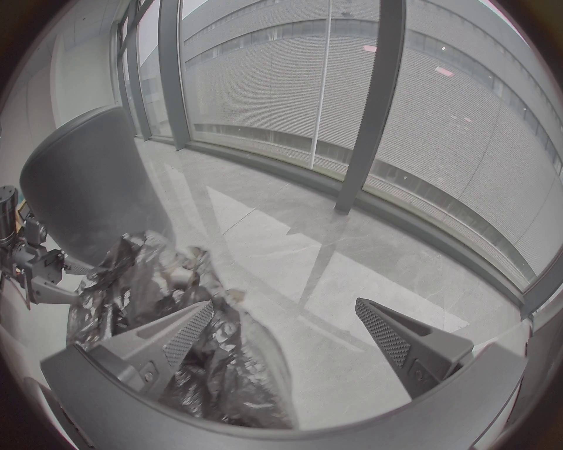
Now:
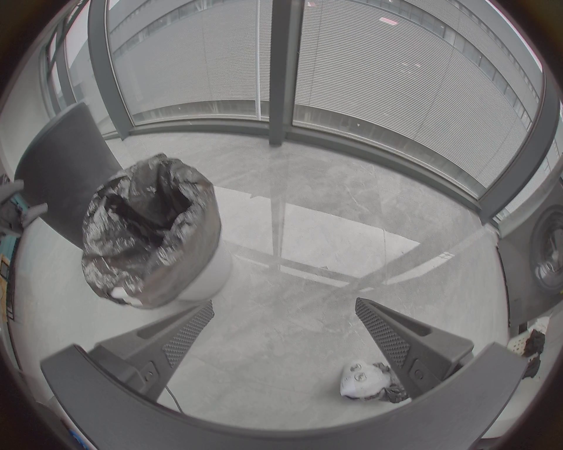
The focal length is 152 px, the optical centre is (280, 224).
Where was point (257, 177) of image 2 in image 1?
[319, 258]
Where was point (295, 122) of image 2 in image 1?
[365, 186]
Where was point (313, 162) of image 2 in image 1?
[383, 247]
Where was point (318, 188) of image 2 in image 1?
[388, 288]
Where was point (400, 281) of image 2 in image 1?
out of view
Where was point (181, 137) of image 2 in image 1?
[236, 170]
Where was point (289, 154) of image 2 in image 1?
[358, 229]
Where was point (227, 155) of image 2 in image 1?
[285, 213]
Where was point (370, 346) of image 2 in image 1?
out of view
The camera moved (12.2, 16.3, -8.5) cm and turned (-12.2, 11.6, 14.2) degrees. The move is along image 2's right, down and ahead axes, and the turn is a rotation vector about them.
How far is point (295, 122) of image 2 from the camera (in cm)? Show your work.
Match in image 1: (365, 186)
Lens distortion: too large to triangulate
Estimated depth ≈ 72.3 cm
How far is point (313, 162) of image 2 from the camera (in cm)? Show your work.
Match in image 1: (383, 247)
Lens distortion: too large to triangulate
Estimated depth ≈ 62.9 cm
